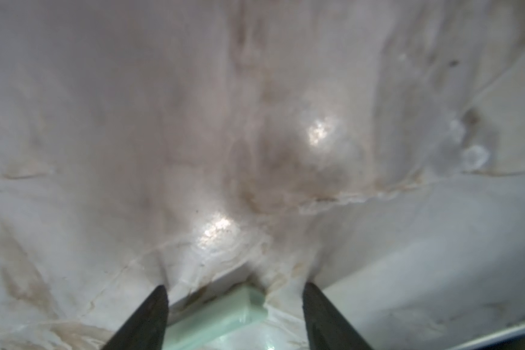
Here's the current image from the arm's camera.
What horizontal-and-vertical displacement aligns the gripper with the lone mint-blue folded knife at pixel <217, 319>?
1.0cm to the left; 1.0cm down
